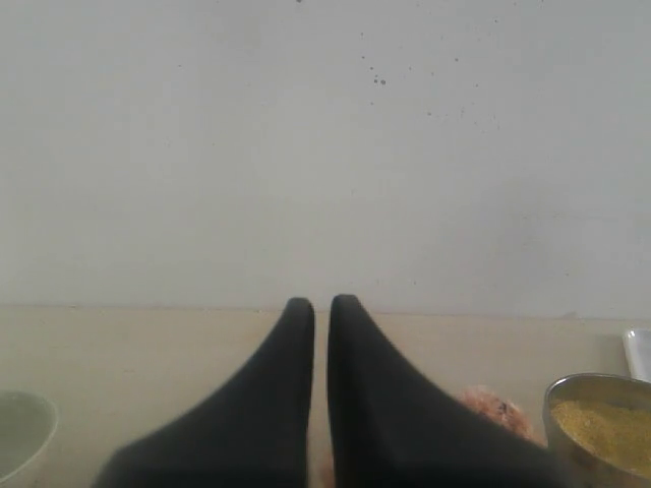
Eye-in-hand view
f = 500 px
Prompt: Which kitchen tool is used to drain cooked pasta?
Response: A colander

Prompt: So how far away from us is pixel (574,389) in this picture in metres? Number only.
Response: 0.446

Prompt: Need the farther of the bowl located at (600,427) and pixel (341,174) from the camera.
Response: pixel (341,174)

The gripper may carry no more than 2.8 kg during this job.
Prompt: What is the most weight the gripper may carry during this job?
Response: 2.8 kg

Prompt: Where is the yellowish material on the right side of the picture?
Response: The yellowish material is in the shiny metal container.

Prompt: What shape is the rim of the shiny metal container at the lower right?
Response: The rim is round.

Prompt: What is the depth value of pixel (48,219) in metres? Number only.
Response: 0.654

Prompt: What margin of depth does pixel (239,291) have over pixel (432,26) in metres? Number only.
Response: 0.111

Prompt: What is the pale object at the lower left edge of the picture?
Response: A pale bowl

